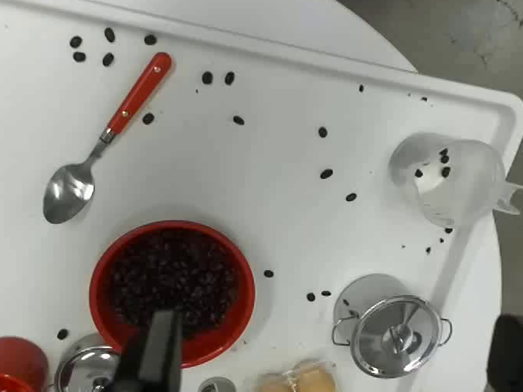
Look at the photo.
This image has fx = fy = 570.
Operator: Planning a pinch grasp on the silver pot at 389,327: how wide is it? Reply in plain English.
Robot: For the silver pot at 389,327, the width is 4.5 in.
